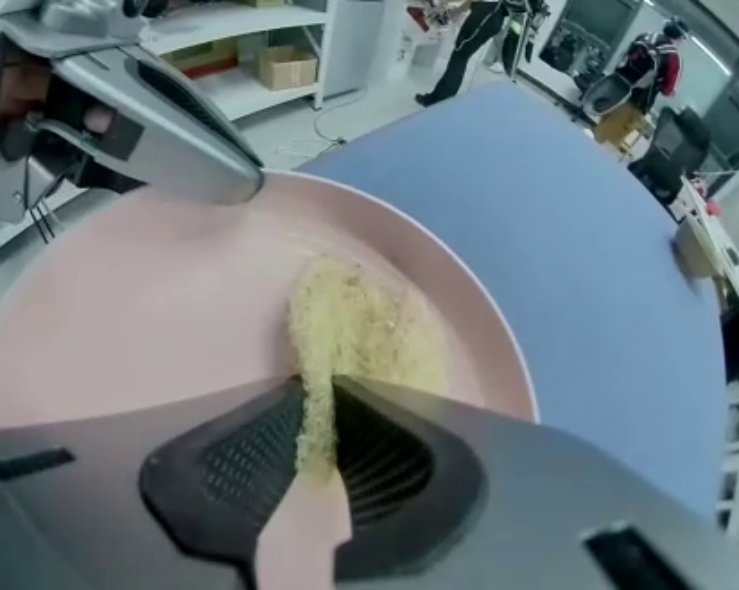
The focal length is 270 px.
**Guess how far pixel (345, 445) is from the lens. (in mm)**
About 104 mm.

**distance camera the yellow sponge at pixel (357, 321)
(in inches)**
About 4.9 in.

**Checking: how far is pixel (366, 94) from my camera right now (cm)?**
About 165.5 cm.

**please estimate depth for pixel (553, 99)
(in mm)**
About 2927 mm.

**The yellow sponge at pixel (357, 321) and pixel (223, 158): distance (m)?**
About 0.097 m.

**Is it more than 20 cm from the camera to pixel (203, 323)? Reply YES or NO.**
NO.

